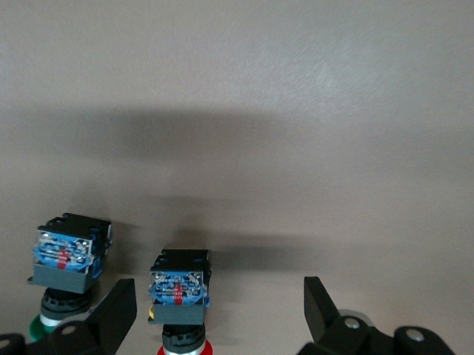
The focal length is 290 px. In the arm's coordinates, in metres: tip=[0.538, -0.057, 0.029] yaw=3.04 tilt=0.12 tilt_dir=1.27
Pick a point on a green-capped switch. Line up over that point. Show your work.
Green-capped switch: pixel (66, 259)
Spot straight below the gripper: (223, 252)
Offset right in the image ≈ -0.093 m
Offset up in the image ≈ 0.010 m (measured parallel to the ground, though from here the point appears below the landing spot)
Image right, in the arm's axes = (cos(yaw), sin(yaw)) = (cos(3.04), sin(3.04)) = (-0.995, 0.101)
Image up, in the arm's axes = (-sin(yaw), cos(yaw)) = (-0.101, -0.995)
Move = offset right * image right + offset up * image up = -0.093 * (-0.995, 0.101) + 0.010 * (-0.101, -0.995) = (0.092, -0.019) m
Target = tip + move = (0.538, -0.057) + (0.092, -0.019) = (0.630, -0.076) m
Distance to move = sqrt(0.092^2 + (-0.019)^2) = 0.094 m
Already lined up (within 0.02 m)? 0.094 >= 0.02, so no
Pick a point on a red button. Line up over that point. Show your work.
Red button: pixel (179, 287)
Spot straight below the gripper: (223, 252)
Offset right in the image ≈ -0.025 m
Offset up in the image ≈ -0.010 m
Image right, in the arm's axes = (cos(yaw), sin(yaw)) = (cos(3.04), sin(3.04)) = (-0.995, 0.101)
Image up, in the arm's axes = (-sin(yaw), cos(yaw)) = (-0.101, -0.995)
Move = offset right * image right + offset up * image up = -0.025 * (-0.995, 0.101) + (-0.010) * (-0.101, -0.995) = (0.026, 0.007) m
Target = tip + move = (0.538, -0.057) + (0.026, 0.007) = (0.564, -0.050) m
Distance to move = sqrt(0.026^2 + 0.007^2) = 0.027 m
Already lined up (within 0.02 m)? 0.027 >= 0.02, so no
